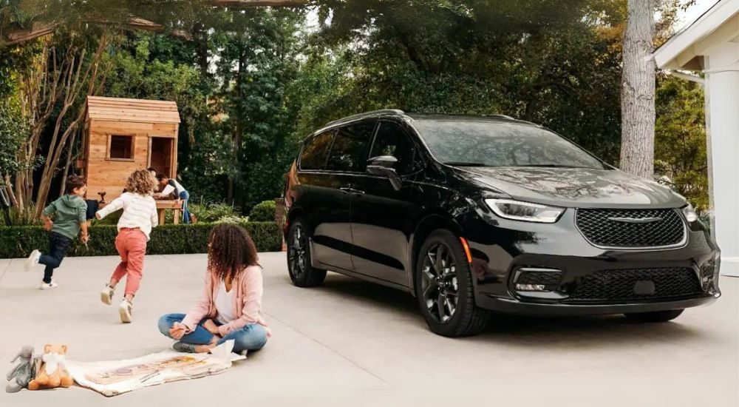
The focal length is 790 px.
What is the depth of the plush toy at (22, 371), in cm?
473.8
